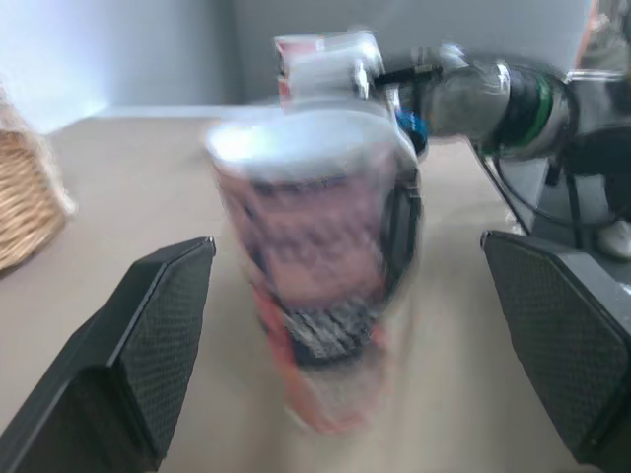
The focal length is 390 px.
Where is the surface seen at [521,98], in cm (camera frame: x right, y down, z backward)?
(15.5, -10.4, -29.1)

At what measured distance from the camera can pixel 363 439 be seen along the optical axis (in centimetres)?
19.4

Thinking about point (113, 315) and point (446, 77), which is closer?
point (113, 315)

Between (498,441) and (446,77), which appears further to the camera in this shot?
(446,77)

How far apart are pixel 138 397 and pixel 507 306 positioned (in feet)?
0.27

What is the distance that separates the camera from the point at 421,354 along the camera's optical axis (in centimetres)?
24.0

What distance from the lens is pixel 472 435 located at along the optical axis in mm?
192

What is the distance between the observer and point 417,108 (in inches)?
11.43

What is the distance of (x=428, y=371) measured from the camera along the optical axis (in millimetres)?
229

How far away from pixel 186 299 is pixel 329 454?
148 millimetres

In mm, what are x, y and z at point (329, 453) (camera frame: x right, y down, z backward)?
(6, 108, -189)

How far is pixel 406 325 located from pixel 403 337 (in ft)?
0.04

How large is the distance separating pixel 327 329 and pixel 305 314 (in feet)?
0.04

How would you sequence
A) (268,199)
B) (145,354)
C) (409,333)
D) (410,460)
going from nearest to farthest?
(145,354) → (268,199) → (410,460) → (409,333)

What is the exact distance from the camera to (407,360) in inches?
9.32

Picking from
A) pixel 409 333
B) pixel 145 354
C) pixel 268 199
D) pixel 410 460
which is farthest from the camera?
pixel 409 333

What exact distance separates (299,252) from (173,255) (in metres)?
0.05

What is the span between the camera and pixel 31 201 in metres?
0.37

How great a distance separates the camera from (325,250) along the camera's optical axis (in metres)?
0.12

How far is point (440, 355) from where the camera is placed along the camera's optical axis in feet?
0.78

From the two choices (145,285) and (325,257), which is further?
(325,257)

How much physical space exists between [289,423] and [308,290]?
11.0 cm

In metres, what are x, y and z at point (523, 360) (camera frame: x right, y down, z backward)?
(0.046, 0.028, -0.085)
